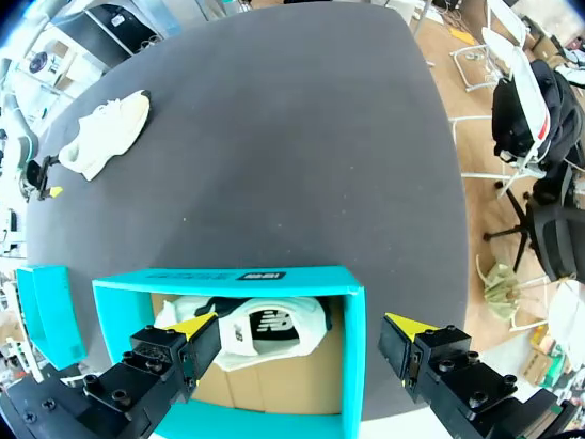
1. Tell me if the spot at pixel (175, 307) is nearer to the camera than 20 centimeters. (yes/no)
no
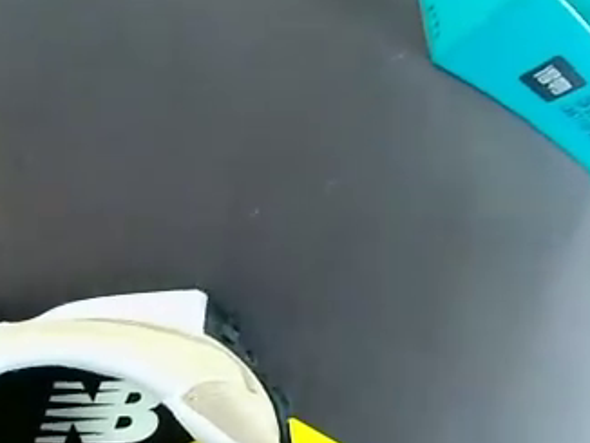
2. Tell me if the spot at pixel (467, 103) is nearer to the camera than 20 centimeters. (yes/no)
no
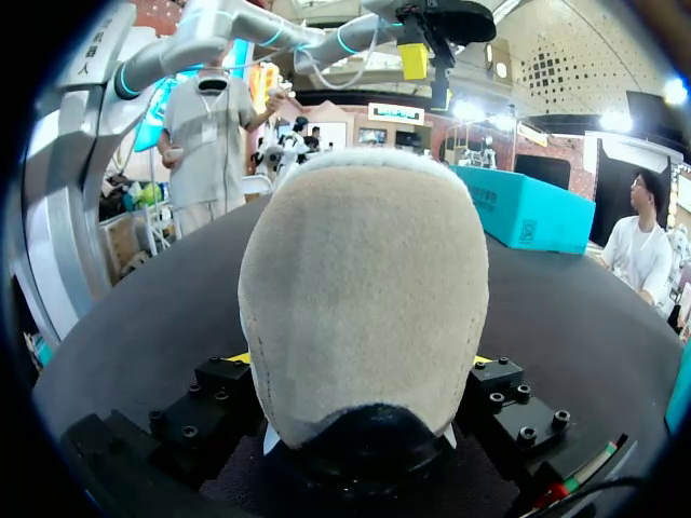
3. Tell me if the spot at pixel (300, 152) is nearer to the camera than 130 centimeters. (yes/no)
no
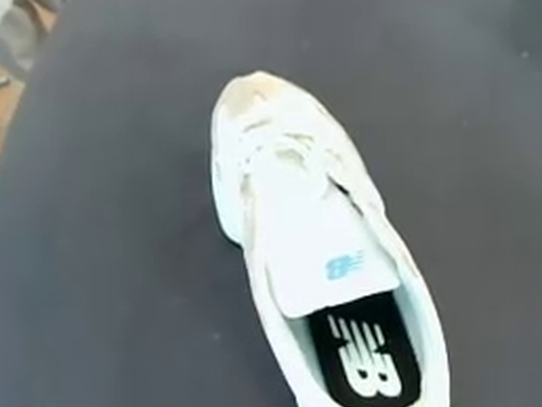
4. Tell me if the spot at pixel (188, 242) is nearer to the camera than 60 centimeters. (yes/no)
yes
